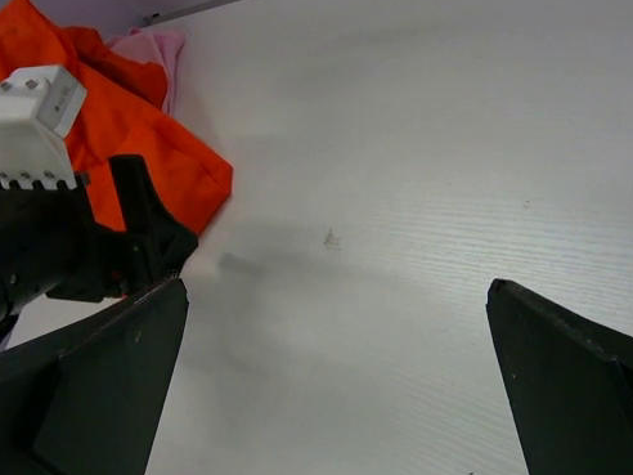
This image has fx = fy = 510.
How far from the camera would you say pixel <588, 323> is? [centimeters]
10.2 centimeters.
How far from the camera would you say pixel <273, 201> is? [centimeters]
42.8 centimeters.
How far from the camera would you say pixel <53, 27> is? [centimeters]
52.8 centimeters.
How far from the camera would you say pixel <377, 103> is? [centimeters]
38.7 centimeters.
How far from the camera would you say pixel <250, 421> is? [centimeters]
36.7 centimeters.
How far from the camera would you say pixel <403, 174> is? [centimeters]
35.0 centimeters.
